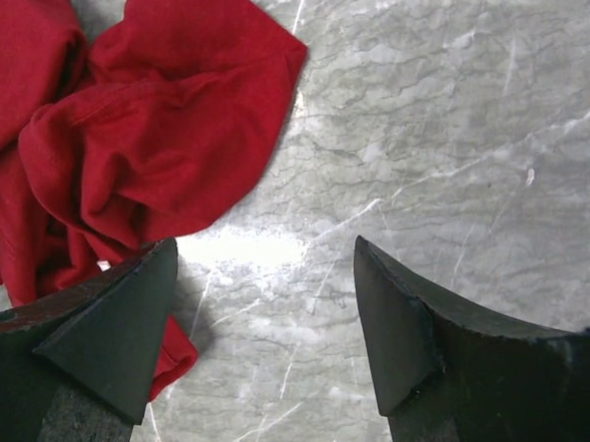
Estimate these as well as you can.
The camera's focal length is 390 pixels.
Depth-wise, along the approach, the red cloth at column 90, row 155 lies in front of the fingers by 70 mm.
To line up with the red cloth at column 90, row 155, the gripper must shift left.
